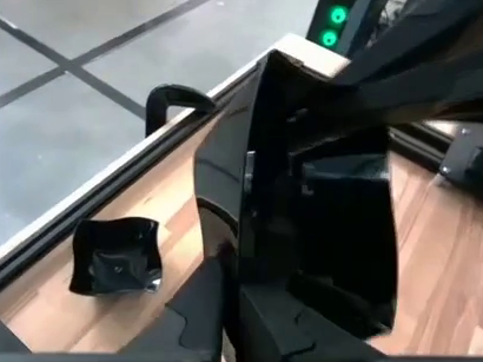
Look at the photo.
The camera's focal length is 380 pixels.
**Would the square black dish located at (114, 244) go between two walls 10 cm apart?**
yes

